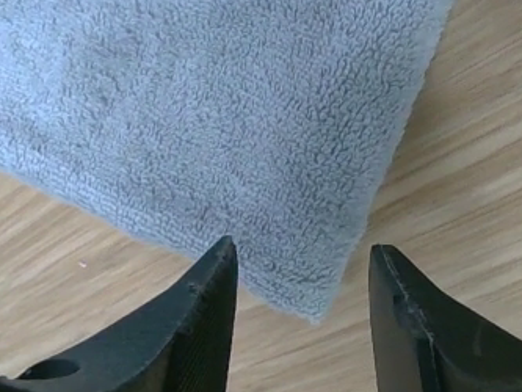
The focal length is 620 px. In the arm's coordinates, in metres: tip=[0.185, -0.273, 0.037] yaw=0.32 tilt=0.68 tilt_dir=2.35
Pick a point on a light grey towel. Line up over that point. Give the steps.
Light grey towel: pixel (165, 10)
Going straight down, the gripper lands at: (334, 229)
Offset right in the image ~ -0.047 m
Offset up in the image ~ 0.058 m
Image right, in the arm's axes = (cos(yaw), sin(yaw)) = (cos(0.32), sin(0.32)) = (0.949, 0.315)
Image up, in the arm's axes = (-sin(yaw), cos(yaw)) = (-0.315, 0.949)
Move = offset right * image right + offset up * image up = -0.047 * (0.949, 0.315) + 0.058 * (-0.315, 0.949) = (-0.063, 0.040) m
Goal = tip + move = (0.185, -0.273) + (-0.063, 0.040) = (0.122, -0.233) m
Distance to move = sqrt((-0.063)**2 + 0.040**2) = 0.075 m
Already lined up (within 0.02 m)? 0.075 >= 0.02, so no
